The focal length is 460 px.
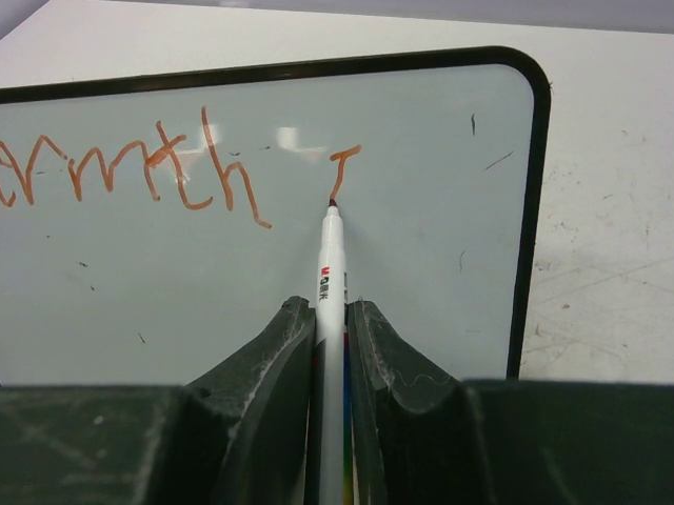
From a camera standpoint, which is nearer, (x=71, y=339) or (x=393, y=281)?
(x=393, y=281)

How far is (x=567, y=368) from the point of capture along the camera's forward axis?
298mm

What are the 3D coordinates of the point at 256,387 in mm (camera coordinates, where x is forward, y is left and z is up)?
(75, 13, -22)

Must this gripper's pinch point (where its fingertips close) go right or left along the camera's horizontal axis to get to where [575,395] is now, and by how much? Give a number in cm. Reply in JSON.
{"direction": "right", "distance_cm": 1.9}

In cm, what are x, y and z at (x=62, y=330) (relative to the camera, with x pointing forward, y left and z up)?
(24.6, 14.8, -4.2)

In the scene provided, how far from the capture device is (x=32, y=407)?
0.03 m

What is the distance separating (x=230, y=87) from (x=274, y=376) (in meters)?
0.13

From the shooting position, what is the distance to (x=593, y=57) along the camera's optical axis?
48.3 centimetres

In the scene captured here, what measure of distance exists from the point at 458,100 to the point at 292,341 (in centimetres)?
12.0

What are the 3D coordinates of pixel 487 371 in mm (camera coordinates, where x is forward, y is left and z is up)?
(232, -77, -61)

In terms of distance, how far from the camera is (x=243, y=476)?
2.01 inches

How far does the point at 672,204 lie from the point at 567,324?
148 millimetres

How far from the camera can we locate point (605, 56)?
48.2cm

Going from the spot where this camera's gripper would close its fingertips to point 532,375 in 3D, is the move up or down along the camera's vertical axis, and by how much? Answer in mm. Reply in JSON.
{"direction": "down", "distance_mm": 63}

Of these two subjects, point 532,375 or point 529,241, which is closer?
point 529,241

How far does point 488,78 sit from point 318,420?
13.5 cm

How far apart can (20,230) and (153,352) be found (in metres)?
0.09

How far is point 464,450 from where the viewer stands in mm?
31

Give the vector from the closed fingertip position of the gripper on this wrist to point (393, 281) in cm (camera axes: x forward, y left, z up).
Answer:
(5.9, -2.8, 0.5)

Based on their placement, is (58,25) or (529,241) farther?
(58,25)

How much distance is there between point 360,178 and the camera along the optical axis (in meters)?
0.19

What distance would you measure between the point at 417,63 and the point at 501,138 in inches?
1.72

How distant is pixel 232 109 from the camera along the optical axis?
0.18 m

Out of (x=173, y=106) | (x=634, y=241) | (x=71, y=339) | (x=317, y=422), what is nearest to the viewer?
(x=317, y=422)

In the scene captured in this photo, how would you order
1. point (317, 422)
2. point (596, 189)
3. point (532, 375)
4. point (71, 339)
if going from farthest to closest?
point (596, 189) → point (532, 375) → point (71, 339) → point (317, 422)

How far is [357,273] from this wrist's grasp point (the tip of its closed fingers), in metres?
0.06

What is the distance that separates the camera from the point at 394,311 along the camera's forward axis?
217mm
